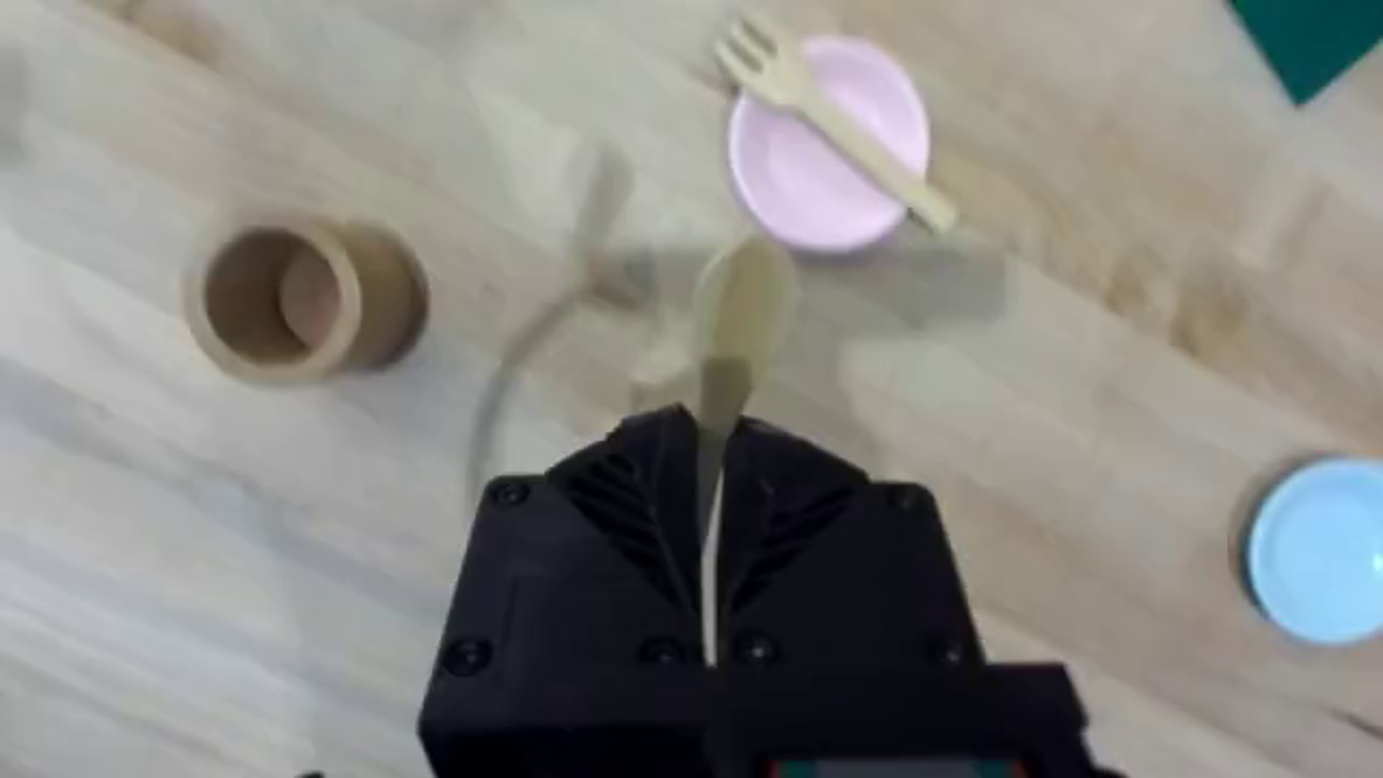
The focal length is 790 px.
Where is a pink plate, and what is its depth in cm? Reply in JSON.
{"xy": [850, 184], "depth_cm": 31.8}
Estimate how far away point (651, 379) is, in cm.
32.8
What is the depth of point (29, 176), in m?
0.306
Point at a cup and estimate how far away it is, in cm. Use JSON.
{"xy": [303, 301], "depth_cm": 30.6}
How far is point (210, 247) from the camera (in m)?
0.258
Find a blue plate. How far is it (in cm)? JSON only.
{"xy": [1314, 550], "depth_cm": 34.6}
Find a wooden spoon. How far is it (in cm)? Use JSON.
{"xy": [742, 307], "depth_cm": 19.7}
